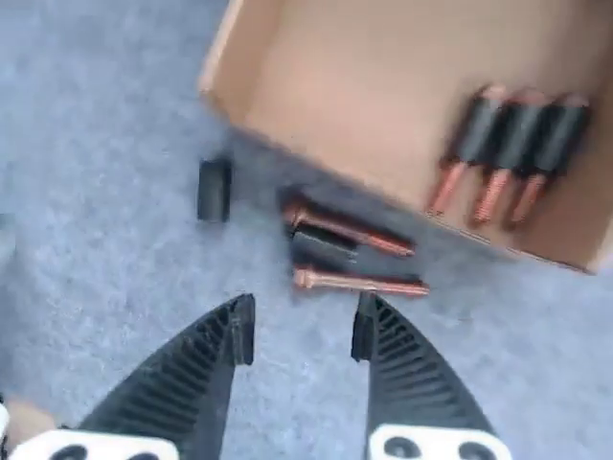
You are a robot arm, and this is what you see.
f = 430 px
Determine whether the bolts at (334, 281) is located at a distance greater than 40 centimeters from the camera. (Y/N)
N

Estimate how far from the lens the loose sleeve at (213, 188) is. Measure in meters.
0.238 meters

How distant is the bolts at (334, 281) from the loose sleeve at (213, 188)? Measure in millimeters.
85 millimeters

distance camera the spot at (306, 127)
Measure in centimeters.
23.7 centimeters

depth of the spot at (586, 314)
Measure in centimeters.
24.5 centimeters

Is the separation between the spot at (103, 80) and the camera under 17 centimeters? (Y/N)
N

